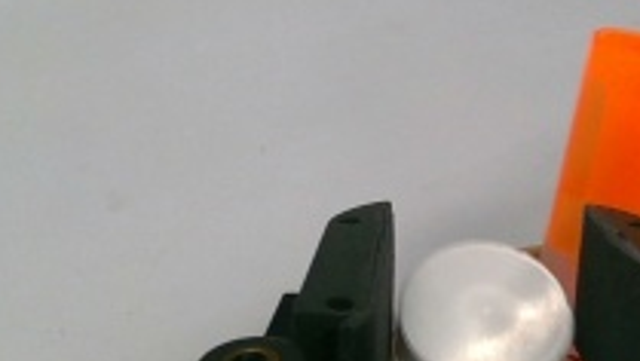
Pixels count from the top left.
Q1. Which is the closer of the two, the spot at (460, 105) or the spot at (114, 243)?
A1. The spot at (114, 243).

Q2. Could you tell me how far apart the spot at (476, 286) and the spot at (460, 105) really are?
A2. 8.0 inches.

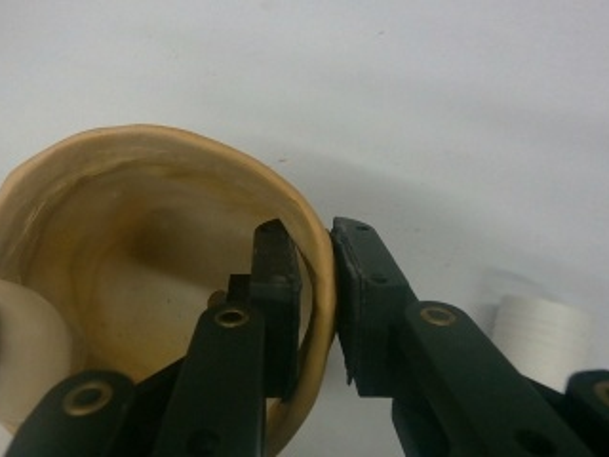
Q3. Which is the closer of the two, the spot at (486, 237) or the spot at (198, 96)?
A3. The spot at (486, 237).

Q4. Could you tell me how far apart the spot at (212, 88) and the spot at (486, 237) really are?
A4. 5.0 inches.

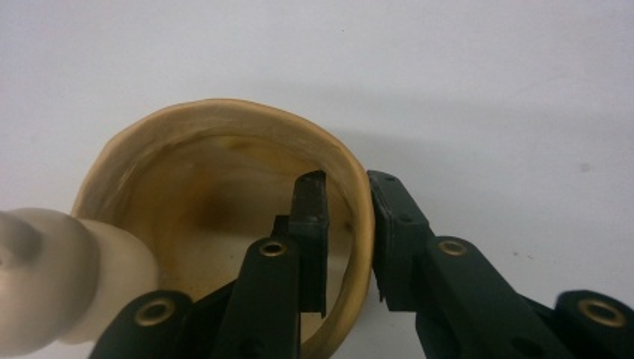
Q5. Which is the closer of the two, the spot at (426, 326) or the spot at (518, 135)?
A5. The spot at (426, 326).

Q6. Could you tell me how far apart the spot at (426, 326) and the spot at (274, 105) really are?
A6. 5.2 inches.

